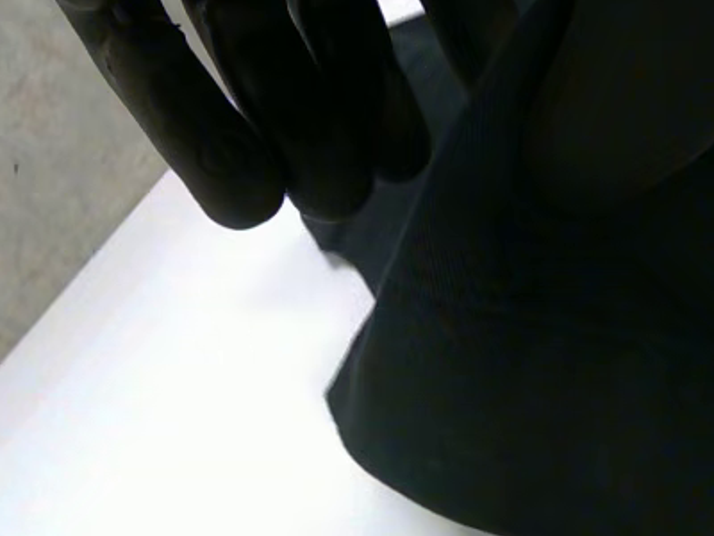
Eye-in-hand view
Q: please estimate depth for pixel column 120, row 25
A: roughly 12.2cm
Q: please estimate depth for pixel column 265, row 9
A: roughly 12.5cm
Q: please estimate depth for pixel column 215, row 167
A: roughly 12.0cm
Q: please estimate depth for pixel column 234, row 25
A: roughly 12.4cm
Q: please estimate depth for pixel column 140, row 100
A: roughly 12.1cm
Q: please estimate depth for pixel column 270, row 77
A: roughly 12.4cm
